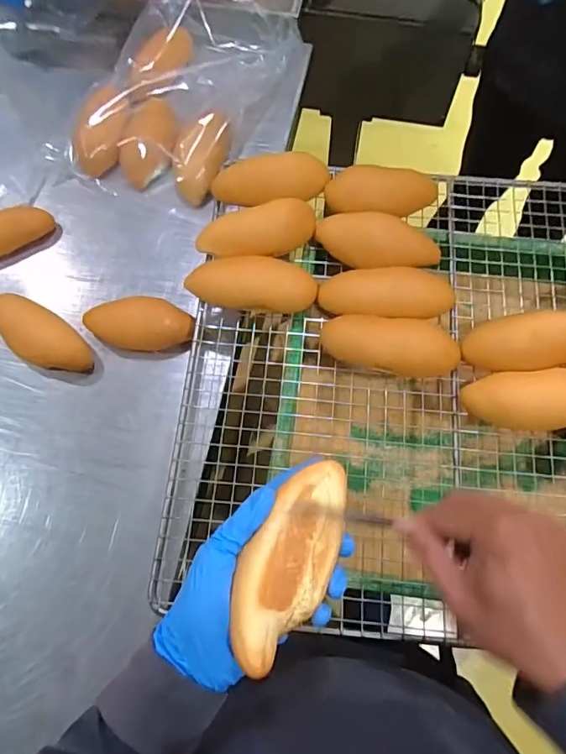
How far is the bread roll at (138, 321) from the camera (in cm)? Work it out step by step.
Endpoints: (82, 321), (194, 327)
Real size: about 13.7 cm
Size in pixels = sqrt((194 - 82)^2 + (327 - 321)^2) = 112 px
Focal length: about 490 px
Depth = focal length * real size / size in pixels = 490 * 13.7 / 112 = 59.9 cm
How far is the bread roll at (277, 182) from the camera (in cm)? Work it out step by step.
Endpoints: (211, 187), (330, 175)
Real size: about 14.7 cm
Size in pixels = sqrt((330 - 211)^2 + (187 - 175)^2) = 120 px
Depth = focal length * real size / size in pixels = 490 * 14.7 / 120 = 60.0 cm
